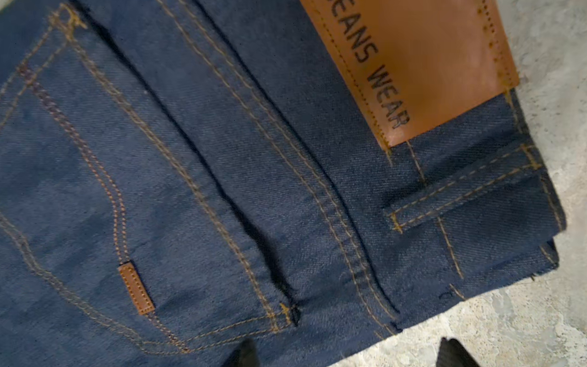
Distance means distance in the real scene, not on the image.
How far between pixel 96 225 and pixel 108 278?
33mm

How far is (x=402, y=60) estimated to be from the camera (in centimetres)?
10.8

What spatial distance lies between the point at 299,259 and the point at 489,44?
0.381 feet

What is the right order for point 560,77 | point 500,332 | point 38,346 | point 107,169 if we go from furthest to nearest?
point 38,346 > point 107,169 > point 500,332 > point 560,77

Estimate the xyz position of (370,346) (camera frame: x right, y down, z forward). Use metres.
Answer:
(0.041, 0.079, 0.157)

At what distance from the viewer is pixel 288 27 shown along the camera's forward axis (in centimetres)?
12.2

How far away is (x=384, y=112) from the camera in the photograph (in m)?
0.118

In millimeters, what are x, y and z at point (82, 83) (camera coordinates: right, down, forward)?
(-95, -43, 158)

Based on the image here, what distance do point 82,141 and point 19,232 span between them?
86 millimetres

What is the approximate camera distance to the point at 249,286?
168 mm

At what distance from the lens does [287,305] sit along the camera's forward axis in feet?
0.524

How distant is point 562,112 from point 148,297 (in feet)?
0.742

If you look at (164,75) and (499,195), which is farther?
(164,75)

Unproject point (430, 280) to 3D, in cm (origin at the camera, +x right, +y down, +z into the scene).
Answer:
(6.1, 4.0, 12.8)

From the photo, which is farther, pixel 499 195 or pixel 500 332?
pixel 500 332

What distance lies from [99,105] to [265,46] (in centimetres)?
8.8

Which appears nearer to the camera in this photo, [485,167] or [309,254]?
[485,167]

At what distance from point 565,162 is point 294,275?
0.424 ft

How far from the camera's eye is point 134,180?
173mm

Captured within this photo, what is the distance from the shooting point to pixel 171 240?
0.581 feet

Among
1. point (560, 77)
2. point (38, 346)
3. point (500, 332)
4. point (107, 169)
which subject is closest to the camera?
point (560, 77)

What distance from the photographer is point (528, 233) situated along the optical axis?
102 mm

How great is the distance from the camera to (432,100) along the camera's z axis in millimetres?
109
